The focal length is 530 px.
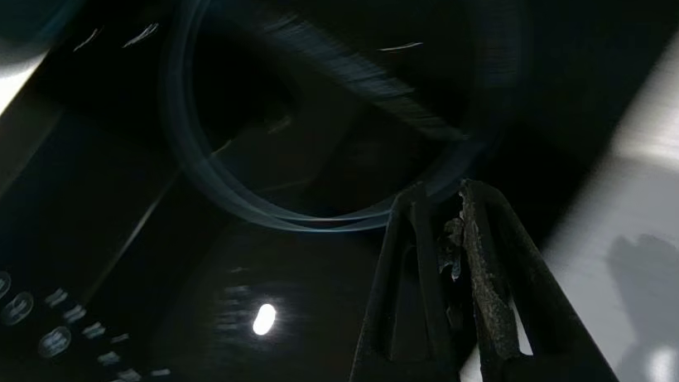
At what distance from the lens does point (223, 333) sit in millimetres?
267

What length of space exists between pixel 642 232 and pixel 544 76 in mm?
87

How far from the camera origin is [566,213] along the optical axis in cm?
23.7

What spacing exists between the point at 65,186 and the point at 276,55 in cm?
13.5

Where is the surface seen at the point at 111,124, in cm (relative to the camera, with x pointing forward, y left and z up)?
(30.9, 12.2, 3.5)

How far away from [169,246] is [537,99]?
0.651ft

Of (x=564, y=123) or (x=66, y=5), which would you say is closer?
(x=564, y=123)

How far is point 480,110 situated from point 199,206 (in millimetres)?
150

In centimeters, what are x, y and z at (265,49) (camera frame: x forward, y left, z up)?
(29.2, 3.7, 7.4)

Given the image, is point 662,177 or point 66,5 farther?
point 66,5

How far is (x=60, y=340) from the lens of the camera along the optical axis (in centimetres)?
29.2

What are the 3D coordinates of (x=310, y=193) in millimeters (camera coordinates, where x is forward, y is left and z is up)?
(270, 13, -2)

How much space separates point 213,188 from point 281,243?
47 millimetres

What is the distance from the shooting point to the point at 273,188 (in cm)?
27.6

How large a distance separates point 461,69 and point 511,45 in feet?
0.088

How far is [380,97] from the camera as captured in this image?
26.9 cm

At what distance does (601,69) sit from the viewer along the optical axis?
0.798ft

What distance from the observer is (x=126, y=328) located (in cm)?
28.2

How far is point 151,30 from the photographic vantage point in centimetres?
31.5

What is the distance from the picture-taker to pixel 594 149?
239 millimetres
